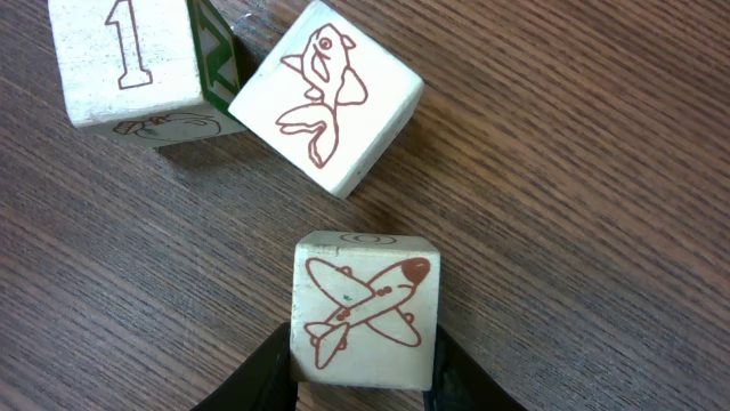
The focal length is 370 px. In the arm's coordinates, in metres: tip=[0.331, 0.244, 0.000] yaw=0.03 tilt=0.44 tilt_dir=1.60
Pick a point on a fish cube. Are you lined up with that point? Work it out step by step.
Fish cube: pixel (325, 102)
Spot straight below the gripper: (360, 340)
Gap right in the image: about -0.007 m
Gap up in the image: about 0.056 m
Image right, in the arm's axes = (cos(yaw), sin(yaw)) = (cos(0.03), sin(0.03)) = (1.000, 0.030)
Image up, in the arm's axes = (-sin(yaw), cos(yaw)) = (-0.030, 1.000)
Move = gap right * image right + gap up * image up = -0.007 * (1.000, 0.030) + 0.056 * (-0.030, 1.000) = (-0.009, 0.056) m
Goal = tip + move = (0.331, 0.244) + (-0.009, 0.056) = (0.322, 0.300) m
Length of the move = sqrt((-0.009)^2 + 0.056^2) = 0.057 m
Lined up (within 0.02 m)? 0.057 >= 0.02, so no
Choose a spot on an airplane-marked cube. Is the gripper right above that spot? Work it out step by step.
Airplane-marked cube: pixel (366, 274)
Spot straight below the gripper: (360, 340)
Gap right in the image: about 0.001 m
Gap up in the image: about 0.020 m
Image right, in the arm's axes = (cos(yaw), sin(yaw)) = (cos(0.03), sin(0.03)) = (1.000, 0.030)
Image up, in the arm's axes = (-sin(yaw), cos(yaw)) = (-0.030, 1.000)
Move = gap right * image right + gap up * image up = 0.001 * (1.000, 0.030) + 0.020 * (-0.030, 1.000) = (0.000, 0.020) m
Goal = tip + move = (0.331, 0.244) + (0.000, 0.020) = (0.331, 0.264) m
Length of the move = sqrt(0.000^2 + 0.020^2) = 0.02000 m
Lined up (within 0.02 m)? 0.02000 >= 0.02, so no
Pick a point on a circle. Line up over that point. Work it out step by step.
Circle: pixel (373, 241)
Spot straight below the gripper: (360, 340)
Gap right in the image: about 0.003 m
Gap up in the image: about 0.026 m
Image right, in the arm's axes = (cos(yaw), sin(yaw)) = (cos(0.03), sin(0.03)) = (1.000, 0.030)
Image up, in the arm's axes = (-sin(yaw), cos(yaw)) = (-0.030, 1.000)
Move = gap right * image right + gap up * image up = 0.003 * (1.000, 0.030) + 0.026 * (-0.030, 1.000) = (0.002, 0.026) m
Goal = tip + move = (0.331, 0.244) + (0.002, 0.026) = (0.333, 0.270) m
Length of the move = sqrt(0.002^2 + 0.026^2) = 0.026 m
Lined up already (within 0.02 m)? 0.026 >= 0.02, so no
